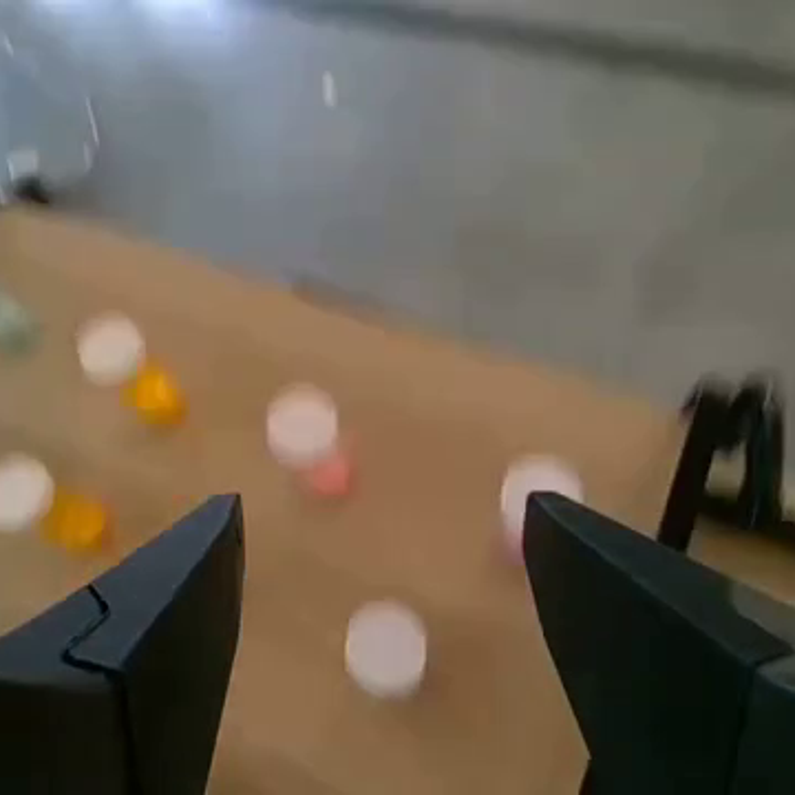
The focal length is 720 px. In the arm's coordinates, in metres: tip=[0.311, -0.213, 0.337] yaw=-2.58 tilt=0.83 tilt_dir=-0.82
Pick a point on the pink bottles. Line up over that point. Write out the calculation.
Pink bottles: pixel (385, 645)
Going straight down, the gripper lands at: (457, 659)
Gap right in the picture ≈ -0.020 m
Gap up in the picture ≈ -0.002 m
Picture right, in the arm's axes = (cos(yaw), sin(yaw)) = (cos(-2.58), sin(-2.58)) = (-0.846, -0.533)
Picture up, in the arm's axes = (-sin(yaw), cos(yaw)) = (0.533, -0.846)
Move = gap right × picture right + gap up × picture up = -0.020 × (-0.846, -0.533) + (-0.002) × (0.533, -0.846) = (0.016, 0.012) m
Goal = tip + move = (0.311, -0.213) + (0.016, 0.012) = (0.327, -0.201) m
Distance to move = √(0.016² + 0.012²) = 0.02000 m
Already lined up (within 0.02 m)? 0.02000 ≥ 0.02, so no
